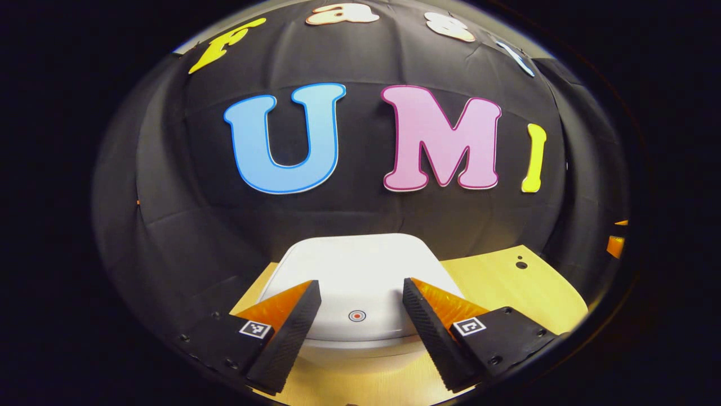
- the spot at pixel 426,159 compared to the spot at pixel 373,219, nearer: The spot at pixel 426,159
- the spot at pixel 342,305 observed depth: 14.6 cm
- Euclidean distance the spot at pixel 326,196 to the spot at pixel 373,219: 14.9 cm
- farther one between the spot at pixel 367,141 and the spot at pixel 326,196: The spot at pixel 326,196
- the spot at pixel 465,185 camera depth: 44.8 cm
